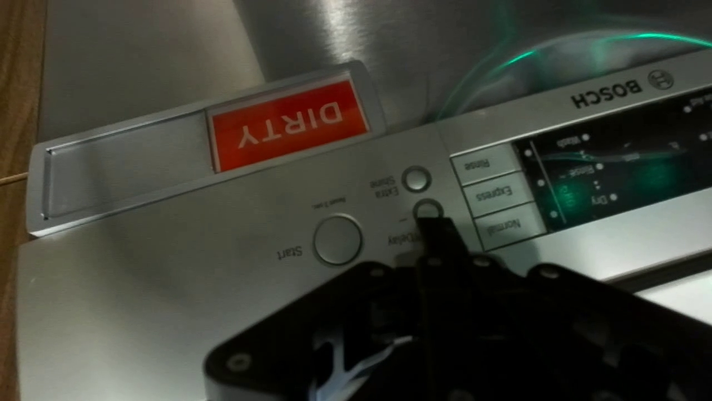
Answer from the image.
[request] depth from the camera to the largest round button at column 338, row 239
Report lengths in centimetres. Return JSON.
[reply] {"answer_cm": 17.8}
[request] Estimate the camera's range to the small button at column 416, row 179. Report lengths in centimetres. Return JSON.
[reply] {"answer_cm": 18.4}
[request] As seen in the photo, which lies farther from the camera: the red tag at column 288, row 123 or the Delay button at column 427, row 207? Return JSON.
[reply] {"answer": "red tag"}
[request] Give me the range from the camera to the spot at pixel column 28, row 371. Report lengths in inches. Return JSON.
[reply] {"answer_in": 6.6}
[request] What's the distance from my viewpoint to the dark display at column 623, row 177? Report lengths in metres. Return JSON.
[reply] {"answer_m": 0.183}
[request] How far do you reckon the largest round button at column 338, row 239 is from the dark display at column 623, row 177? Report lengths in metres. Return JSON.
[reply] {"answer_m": 0.130}
